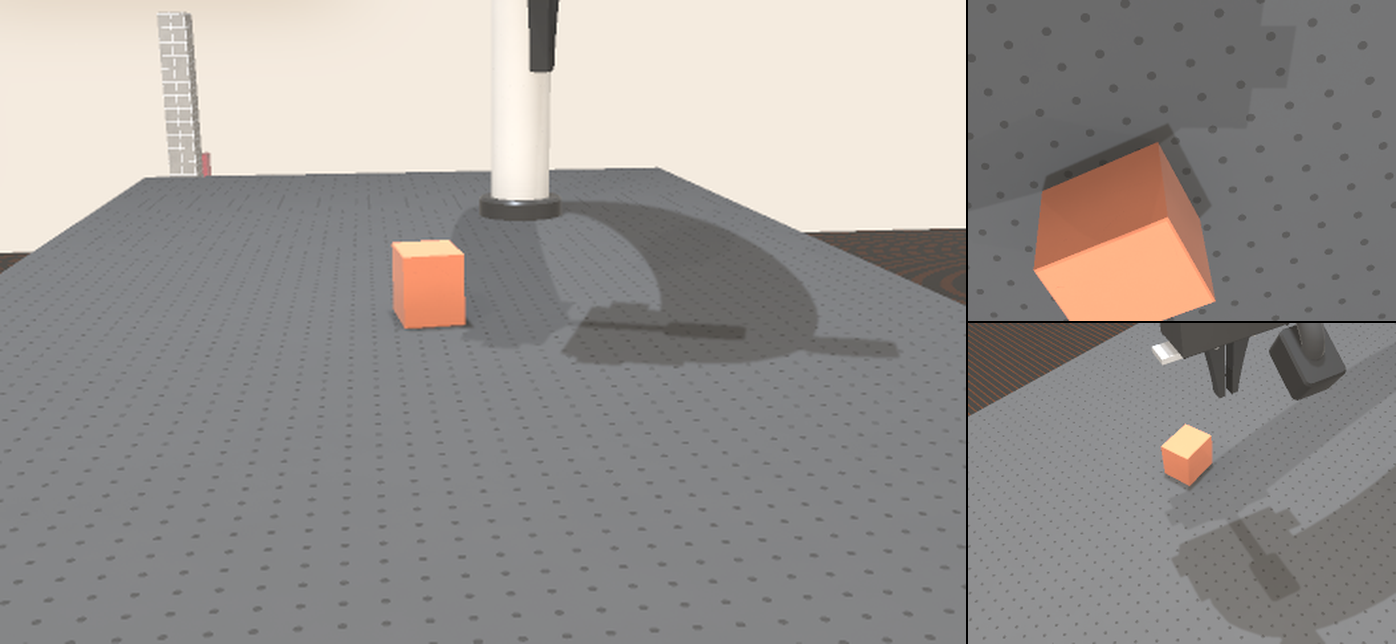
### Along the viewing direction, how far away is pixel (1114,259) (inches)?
About 10.1 inches

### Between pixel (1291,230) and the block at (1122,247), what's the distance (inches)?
About 3.6 inches

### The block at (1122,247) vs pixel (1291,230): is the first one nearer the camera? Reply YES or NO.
YES

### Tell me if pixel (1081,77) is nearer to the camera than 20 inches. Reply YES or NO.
YES

